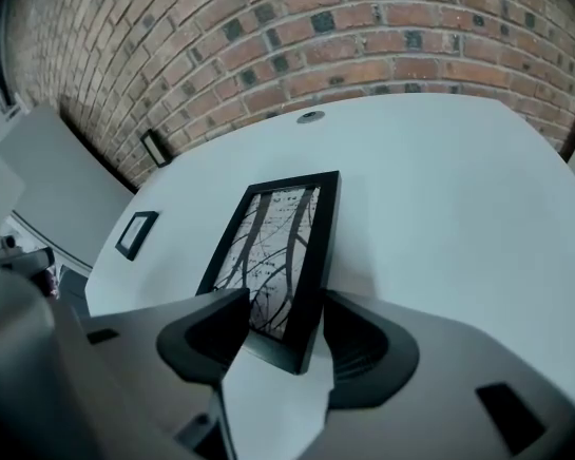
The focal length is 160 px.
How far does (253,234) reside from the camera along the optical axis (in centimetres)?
13.9

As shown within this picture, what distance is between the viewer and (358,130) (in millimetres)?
207

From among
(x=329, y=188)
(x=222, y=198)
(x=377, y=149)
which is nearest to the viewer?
(x=329, y=188)

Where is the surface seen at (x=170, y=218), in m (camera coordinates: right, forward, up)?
(-0.226, 0.268, 0.018)

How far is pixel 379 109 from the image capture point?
8.73 inches

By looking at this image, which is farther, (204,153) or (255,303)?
(204,153)

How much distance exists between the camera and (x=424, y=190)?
12.5cm

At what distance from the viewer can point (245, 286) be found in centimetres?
12.1

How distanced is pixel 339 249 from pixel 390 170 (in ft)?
0.361

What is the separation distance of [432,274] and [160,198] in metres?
0.522

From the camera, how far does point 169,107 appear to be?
1.145ft

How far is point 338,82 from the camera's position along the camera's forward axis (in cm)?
26.3

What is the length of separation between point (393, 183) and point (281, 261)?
0.136 metres

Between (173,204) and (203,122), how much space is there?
297 millimetres

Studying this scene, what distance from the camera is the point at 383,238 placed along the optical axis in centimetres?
12.2

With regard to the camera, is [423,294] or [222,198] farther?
[222,198]

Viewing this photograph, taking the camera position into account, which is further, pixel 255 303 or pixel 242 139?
pixel 242 139

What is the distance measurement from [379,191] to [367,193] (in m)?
0.012

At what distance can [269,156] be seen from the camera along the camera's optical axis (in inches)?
9.78

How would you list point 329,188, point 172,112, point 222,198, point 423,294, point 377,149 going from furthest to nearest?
1. point 172,112
2. point 222,198
3. point 377,149
4. point 329,188
5. point 423,294

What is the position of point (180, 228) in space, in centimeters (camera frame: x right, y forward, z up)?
(-17.5, 23.6, 0.0)

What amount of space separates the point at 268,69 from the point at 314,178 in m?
0.341

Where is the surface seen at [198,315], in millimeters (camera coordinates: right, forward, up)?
(-36, 58, -36)
